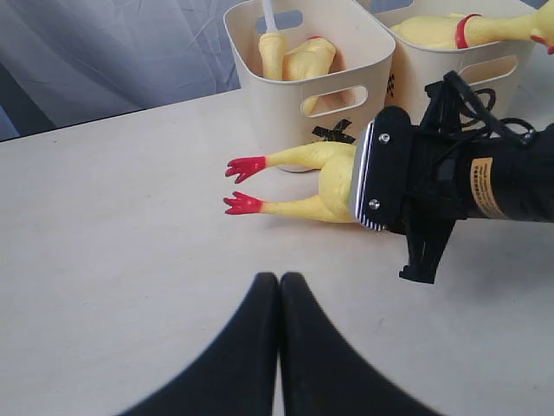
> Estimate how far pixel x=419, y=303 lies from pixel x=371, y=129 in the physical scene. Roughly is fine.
~21 centimetres
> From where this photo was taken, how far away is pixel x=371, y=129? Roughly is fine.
~28 centimetres
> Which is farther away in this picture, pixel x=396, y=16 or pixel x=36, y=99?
pixel x=36, y=99
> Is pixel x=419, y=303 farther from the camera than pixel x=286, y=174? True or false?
false
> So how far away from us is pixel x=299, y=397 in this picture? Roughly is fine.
~6 centimetres
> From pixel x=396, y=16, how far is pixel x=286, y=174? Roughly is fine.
~34 centimetres
